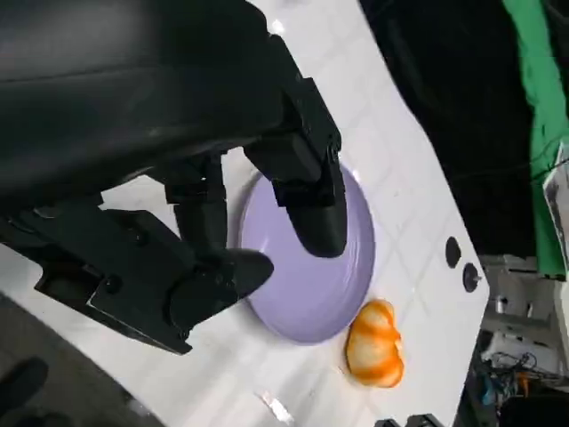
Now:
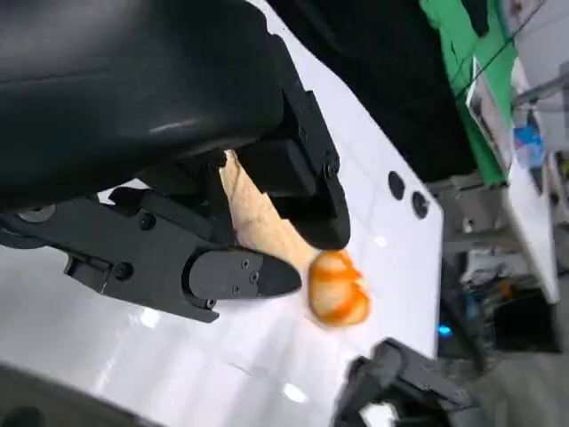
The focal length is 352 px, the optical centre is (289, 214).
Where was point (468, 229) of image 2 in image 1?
[500, 308]
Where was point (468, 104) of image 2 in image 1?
[544, 187]
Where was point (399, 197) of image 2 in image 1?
[452, 265]
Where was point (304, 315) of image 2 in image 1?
[337, 365]
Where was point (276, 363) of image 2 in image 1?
[297, 406]
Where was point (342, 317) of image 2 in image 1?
[375, 377]
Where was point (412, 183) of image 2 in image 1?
[468, 253]
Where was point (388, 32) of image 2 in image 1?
[481, 97]
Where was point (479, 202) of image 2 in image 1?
[517, 284]
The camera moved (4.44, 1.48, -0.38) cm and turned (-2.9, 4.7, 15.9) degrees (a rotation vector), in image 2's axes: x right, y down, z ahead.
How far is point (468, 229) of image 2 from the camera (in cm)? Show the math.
Same point in image 1: (500, 308)
Lens distortion: small
With the camera's turn undone = (500, 308) rotated by (2.9, -4.7, -15.9) degrees = (475, 232)
Disparity in x = 475 - 468 = 7 px, too small to triangulate
Estimated depth ≈ 200.3 cm
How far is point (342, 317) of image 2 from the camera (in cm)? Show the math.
Same point in image 1: (375, 377)
Lens distortion: small
With the camera's turn undone = (375, 377) rotated by (2.9, -4.7, -15.9) degrees = (381, 328)
Disparity in x = 381 - 342 = 39 px
Pixels from centre = 381 - 289 = 92 px
Depth = (focal length · move right - pixels from centre · move ahead) / disparity = (352 · 4.44 - 92 · (-0.38)) / 39 = (1562.88 - (-34.96)) / 39 = 1597.84 / 39 = 41.0 cm
